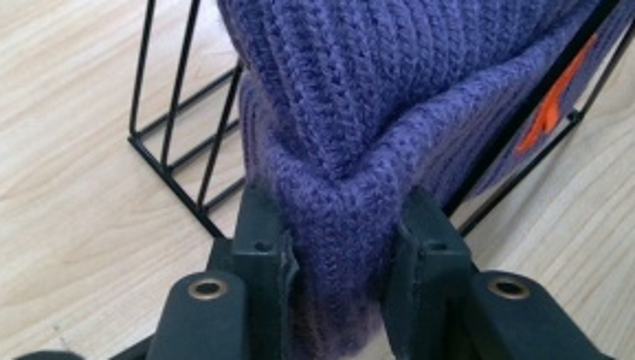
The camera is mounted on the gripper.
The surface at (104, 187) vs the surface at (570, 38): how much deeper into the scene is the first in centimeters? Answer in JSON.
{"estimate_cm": 14.5}
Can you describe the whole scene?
Two dark gripper fingers reach in from the bottom of the view and pinch a bunched-up purple knitted item with a ribbed texture. Thin black wire framing is visible on both sides of the knit, and a patch of bright orange shows on the right. Underneath is a pale surface with a wood-grain pattern.
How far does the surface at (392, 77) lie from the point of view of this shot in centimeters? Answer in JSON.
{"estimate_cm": 8.0}
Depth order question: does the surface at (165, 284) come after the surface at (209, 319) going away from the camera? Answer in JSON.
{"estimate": true}
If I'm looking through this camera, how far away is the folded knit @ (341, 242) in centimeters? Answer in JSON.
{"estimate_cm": 8.0}
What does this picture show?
A dark two-fingered gripper is closed around a purple ribbed knit item next to a black wire frame on a light wood-grain surface.
